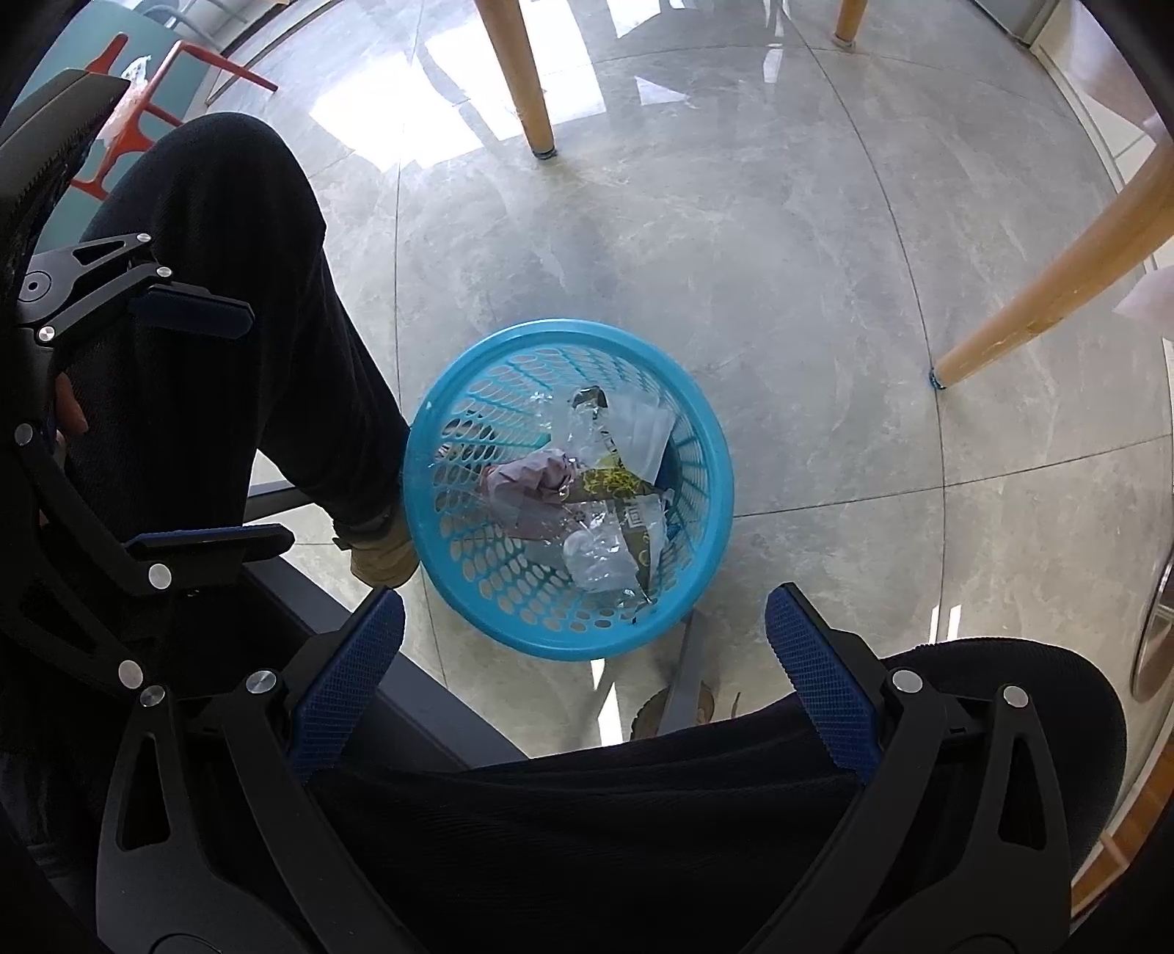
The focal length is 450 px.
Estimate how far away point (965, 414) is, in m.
0.466
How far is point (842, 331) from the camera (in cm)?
50.8
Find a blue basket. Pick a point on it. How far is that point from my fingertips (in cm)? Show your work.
Where the fingertips would meet: at (587, 592), depth ~ 12.9 cm
Blue basket: at (446, 534), depth ~ 39.5 cm
Ahead = object depth - fingertip depth = 39.5 - 12.9 = 26.6 cm
Right of the fingertips ~ -12.5 cm
Down from the fingertips ~ 2.4 cm
Total distance = sqrt(ahead**2 + right**2 + down**2) = sqrt(26.6**2 + (-12.5)**2 + 2.4**2) = 29.5 cm
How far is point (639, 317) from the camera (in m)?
0.569
